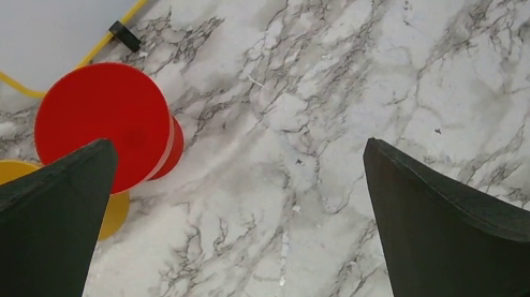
Lining my fingers up with the red cup @ (111, 101) takes a sideways move of 9cm to the left.
Along the gripper's pointing direction, the red cup @ (111, 101) lies ahead of the fingertips by 9cm.
